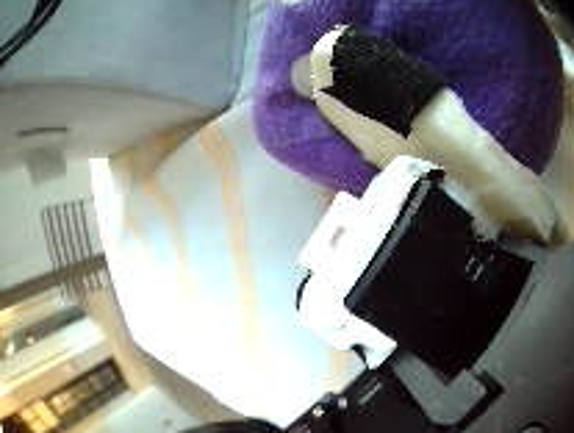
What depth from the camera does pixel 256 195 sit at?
0.119 meters

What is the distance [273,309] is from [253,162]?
9.0cm

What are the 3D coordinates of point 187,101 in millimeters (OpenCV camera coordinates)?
(-48, -60, 94)

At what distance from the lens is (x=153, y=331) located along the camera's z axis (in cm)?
21.8

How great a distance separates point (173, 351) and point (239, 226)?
207 mm

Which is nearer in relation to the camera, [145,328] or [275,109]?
[275,109]

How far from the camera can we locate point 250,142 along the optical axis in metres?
0.116

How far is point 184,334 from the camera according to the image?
0.180 metres

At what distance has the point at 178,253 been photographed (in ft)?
0.524

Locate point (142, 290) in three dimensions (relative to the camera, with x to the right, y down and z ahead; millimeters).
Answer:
(-175, 84, 209)

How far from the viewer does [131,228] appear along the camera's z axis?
0.196 m

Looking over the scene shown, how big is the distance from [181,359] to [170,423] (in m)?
3.779

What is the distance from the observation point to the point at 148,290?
0.200m

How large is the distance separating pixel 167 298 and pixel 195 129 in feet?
0.531

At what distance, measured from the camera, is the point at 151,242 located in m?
0.179

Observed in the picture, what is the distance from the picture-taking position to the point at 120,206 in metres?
0.204

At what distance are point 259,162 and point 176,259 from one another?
0.373 feet

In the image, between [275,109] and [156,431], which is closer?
[275,109]

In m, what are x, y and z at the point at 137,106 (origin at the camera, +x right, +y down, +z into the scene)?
(-0.071, -0.058, 0.084)

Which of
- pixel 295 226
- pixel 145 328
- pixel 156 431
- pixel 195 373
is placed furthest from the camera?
pixel 156 431

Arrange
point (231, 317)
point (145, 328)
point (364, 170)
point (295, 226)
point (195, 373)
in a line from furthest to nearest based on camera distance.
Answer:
point (145, 328)
point (195, 373)
point (231, 317)
point (295, 226)
point (364, 170)

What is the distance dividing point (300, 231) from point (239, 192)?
44mm

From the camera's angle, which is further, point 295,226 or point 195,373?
point 195,373
